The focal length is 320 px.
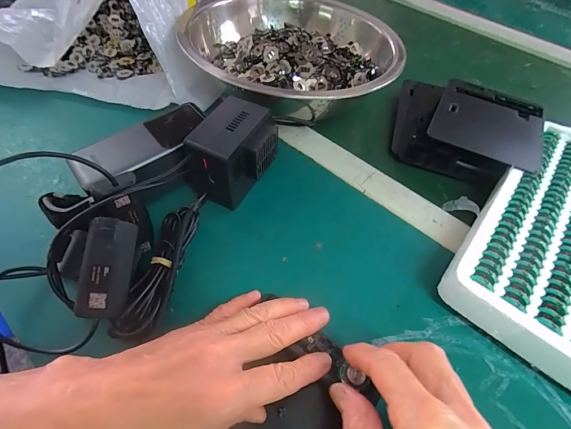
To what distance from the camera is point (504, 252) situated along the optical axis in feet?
0.874

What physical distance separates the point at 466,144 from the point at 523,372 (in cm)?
21.7

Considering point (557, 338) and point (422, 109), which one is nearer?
point (557, 338)

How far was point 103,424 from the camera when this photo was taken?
0.541 ft

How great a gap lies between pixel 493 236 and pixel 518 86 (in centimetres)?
34.5

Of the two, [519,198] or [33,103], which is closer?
[519,198]

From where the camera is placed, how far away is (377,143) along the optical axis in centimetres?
39.6

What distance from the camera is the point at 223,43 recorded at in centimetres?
45.0

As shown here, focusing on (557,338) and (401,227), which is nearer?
(557,338)

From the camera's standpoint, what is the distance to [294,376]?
200 millimetres

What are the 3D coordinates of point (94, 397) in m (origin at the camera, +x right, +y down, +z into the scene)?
(-0.102, 0.097, 0.172)

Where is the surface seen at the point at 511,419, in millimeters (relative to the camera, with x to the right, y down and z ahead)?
(156, 141, 223)

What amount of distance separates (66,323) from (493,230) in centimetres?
37.3

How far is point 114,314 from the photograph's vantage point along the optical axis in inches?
9.00

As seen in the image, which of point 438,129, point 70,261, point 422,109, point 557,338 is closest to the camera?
point 557,338

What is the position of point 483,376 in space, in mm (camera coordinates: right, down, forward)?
(145, 119, 237)

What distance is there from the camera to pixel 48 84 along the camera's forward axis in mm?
426

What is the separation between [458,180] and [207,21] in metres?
0.373

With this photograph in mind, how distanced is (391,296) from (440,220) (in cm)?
9.9

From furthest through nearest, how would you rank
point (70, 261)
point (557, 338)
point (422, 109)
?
1. point (422, 109)
2. point (70, 261)
3. point (557, 338)

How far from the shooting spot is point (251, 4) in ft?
1.451

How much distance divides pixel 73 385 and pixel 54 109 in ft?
1.215

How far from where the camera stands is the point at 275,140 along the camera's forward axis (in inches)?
11.79
